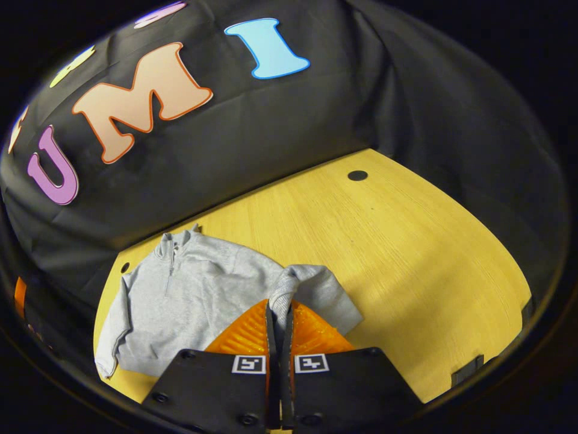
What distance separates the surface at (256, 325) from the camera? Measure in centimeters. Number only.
9.9

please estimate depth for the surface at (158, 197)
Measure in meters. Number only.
0.502

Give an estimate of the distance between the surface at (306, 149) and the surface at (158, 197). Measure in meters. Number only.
0.483

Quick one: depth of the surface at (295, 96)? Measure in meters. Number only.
0.436

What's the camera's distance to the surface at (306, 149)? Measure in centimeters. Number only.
54.5

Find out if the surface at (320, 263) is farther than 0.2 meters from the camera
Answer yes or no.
Yes

